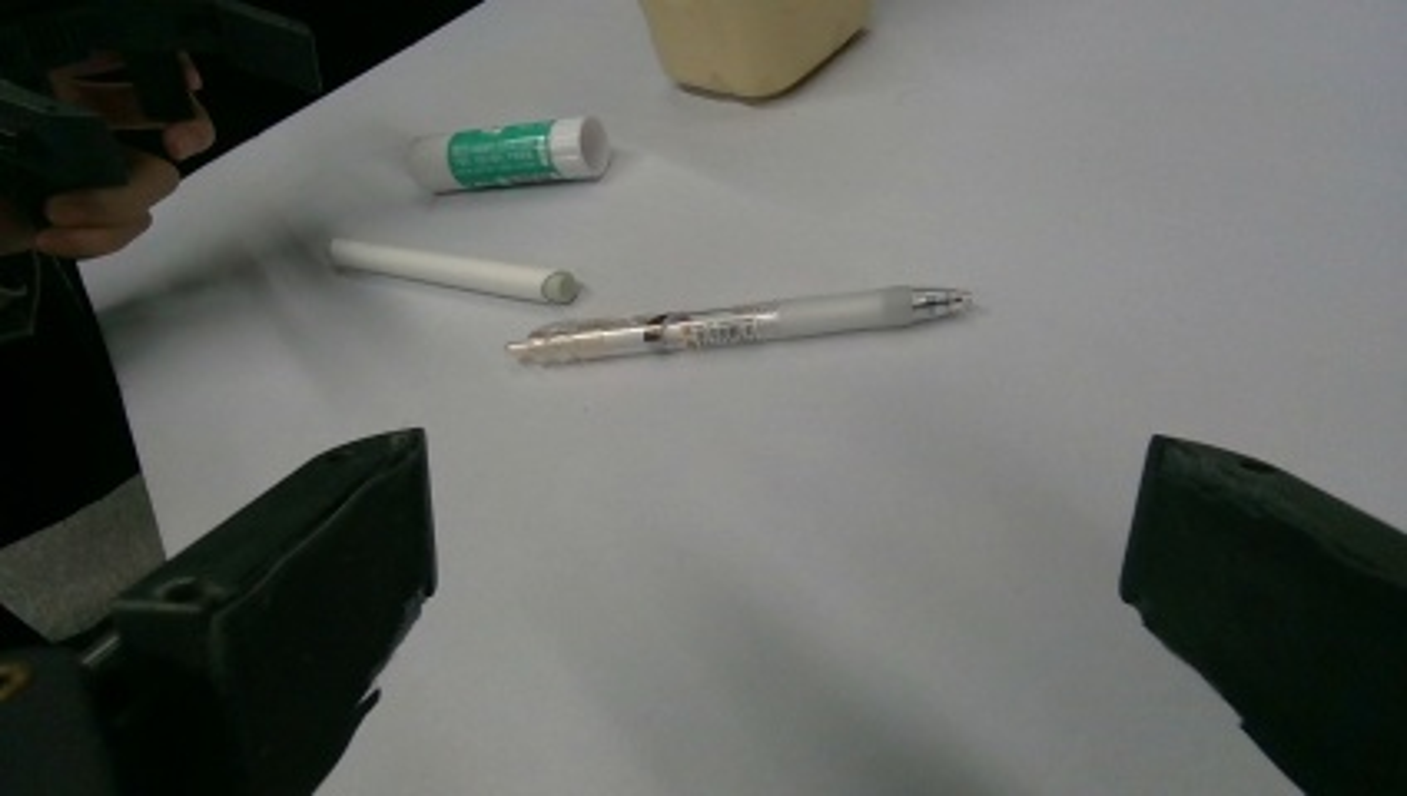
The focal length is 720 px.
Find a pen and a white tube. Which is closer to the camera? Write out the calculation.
Pen: pixel (572, 339), depth: about 23.6 cm
White tube: pixel (529, 283), depth: about 26.1 cm
Compare the depths: 23.6 < 26.1
Closer to the camera: pen
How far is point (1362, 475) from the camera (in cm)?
14.3
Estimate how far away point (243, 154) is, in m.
0.485
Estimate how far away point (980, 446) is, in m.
0.174
